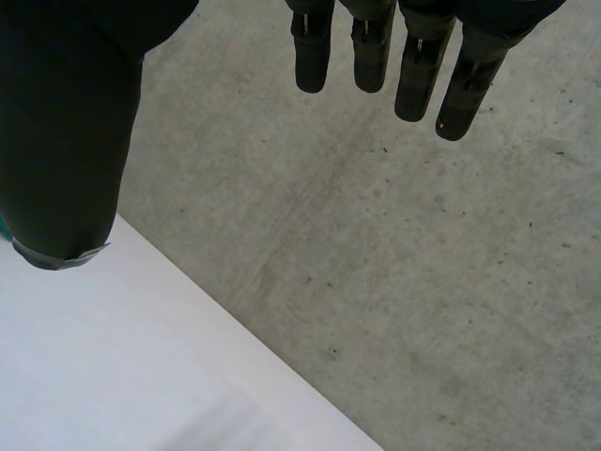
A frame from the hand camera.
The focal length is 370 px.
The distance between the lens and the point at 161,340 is 510 millimeters.
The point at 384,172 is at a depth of 665 millimeters.
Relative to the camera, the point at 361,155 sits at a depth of 681 millimeters.
